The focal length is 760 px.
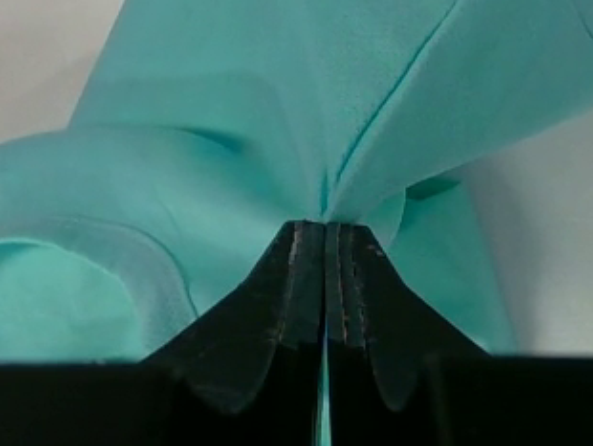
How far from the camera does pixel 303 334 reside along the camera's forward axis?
8.9 cm

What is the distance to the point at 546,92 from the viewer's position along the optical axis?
20.4 centimetres

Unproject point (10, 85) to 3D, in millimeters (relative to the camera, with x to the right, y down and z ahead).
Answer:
(-128, -62, 337)

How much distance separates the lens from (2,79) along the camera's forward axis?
0.339 m

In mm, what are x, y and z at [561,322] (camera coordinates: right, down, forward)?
(94, 35, 269)

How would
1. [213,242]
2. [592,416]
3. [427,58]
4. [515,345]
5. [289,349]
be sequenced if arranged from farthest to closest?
[515,345] → [213,242] → [427,58] → [289,349] → [592,416]

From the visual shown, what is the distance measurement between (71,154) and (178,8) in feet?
0.214

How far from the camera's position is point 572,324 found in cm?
26.8

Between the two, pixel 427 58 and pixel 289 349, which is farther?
pixel 427 58

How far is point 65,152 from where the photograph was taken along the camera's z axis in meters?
0.273

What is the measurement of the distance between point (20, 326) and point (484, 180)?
0.171m

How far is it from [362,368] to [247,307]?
0.97 inches

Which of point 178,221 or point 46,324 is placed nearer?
point 178,221

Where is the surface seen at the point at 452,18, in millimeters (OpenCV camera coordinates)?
(40, -52, 186)

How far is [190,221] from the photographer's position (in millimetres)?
245

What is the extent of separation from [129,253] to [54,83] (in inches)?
4.51

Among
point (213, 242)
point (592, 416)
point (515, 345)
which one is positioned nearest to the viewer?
point (592, 416)

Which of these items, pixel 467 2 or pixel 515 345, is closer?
pixel 467 2

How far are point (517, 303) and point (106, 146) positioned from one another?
6.16 inches

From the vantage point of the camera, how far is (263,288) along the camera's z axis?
106 mm

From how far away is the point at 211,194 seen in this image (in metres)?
0.241

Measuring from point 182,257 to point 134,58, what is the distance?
74mm

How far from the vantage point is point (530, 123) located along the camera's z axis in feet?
0.678
